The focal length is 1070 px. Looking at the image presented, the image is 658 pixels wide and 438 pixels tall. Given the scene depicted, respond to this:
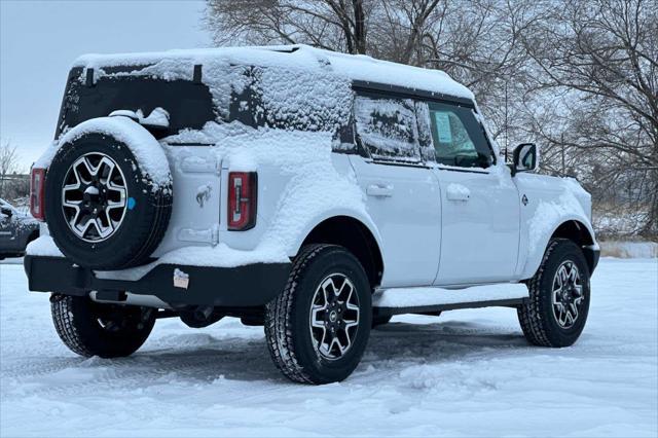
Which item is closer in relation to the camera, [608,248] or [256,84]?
[256,84]

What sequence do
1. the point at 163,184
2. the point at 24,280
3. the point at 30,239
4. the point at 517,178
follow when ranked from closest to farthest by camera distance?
the point at 163,184 → the point at 517,178 → the point at 24,280 → the point at 30,239

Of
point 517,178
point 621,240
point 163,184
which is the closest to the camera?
point 163,184

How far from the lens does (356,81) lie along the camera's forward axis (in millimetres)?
6902

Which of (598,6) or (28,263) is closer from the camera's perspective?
(28,263)

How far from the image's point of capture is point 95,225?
234 inches

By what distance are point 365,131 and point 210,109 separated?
119 cm

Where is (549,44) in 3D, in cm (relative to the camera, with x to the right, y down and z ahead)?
(595, -470, 2881)

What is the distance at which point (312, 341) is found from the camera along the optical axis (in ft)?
20.0

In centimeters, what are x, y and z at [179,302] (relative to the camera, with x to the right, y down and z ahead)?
(-83, 47, 595)

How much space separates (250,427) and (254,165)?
5.06ft

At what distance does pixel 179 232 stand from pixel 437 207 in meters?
1.99

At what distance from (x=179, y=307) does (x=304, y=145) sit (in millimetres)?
1204

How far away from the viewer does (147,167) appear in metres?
5.81

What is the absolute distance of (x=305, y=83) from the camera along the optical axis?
256 inches

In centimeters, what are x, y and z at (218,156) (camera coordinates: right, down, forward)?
(-61, -34, 593)

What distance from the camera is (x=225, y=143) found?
5.98 metres

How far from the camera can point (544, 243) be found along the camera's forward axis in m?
8.28

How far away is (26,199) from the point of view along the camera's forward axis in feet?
106

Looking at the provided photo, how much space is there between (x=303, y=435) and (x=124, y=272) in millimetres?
1823

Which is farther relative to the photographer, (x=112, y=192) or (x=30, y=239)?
(x=30, y=239)

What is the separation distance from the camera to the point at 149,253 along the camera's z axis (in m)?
5.96

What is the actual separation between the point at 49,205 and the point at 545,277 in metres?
3.97
